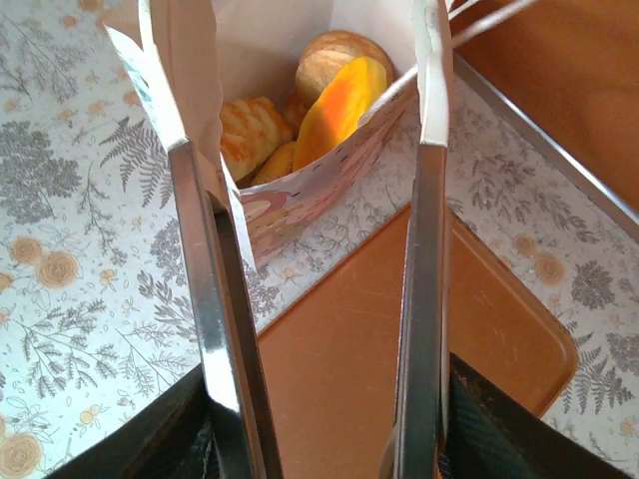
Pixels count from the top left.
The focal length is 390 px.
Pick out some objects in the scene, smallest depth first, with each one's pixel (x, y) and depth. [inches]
- white paper bag: [210, 53], 4.7 in
- yellow orange mango: [336, 114], 11.9 in
- orange pastry: [253, 128], 12.7 in
- orange pastry: [295, 111], 15.0 in
- brown tray: [329, 362], 16.3 in
- brown tray: [572, 67], 18.3 in

